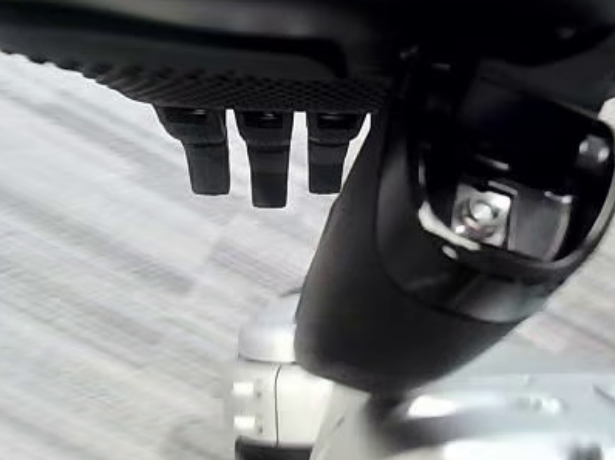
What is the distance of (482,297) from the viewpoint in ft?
0.24

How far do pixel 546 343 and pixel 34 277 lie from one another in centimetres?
62.7

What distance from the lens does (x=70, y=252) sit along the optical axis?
1.824 feet

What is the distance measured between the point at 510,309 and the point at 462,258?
0.54 inches

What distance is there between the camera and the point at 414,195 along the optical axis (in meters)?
0.07

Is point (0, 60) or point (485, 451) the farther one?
point (0, 60)

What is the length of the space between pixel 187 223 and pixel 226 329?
13.6 centimetres

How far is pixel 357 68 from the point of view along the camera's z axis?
0.07m

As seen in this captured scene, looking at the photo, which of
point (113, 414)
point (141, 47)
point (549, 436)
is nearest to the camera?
point (141, 47)

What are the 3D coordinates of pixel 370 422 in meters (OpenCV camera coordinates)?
(0.020, 0.059, 0.150)

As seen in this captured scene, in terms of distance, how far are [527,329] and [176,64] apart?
64.7cm

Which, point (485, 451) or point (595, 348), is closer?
point (485, 451)

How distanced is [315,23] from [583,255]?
0.167 ft

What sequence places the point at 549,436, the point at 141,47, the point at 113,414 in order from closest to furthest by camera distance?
1. the point at 141,47
2. the point at 549,436
3. the point at 113,414

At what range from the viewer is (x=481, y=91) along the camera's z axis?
0.222ft

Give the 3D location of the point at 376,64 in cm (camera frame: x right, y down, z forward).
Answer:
(1.0, -2.4, 6.5)

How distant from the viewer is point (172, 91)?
82 mm

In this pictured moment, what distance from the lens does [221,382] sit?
54.5 cm

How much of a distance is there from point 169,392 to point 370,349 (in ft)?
1.62

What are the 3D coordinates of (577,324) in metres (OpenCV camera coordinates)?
(0.362, 0.127, 0.625)

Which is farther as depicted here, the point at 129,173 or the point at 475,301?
the point at 129,173

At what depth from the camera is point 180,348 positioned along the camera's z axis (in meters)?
0.55

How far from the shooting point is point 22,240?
1.813 feet
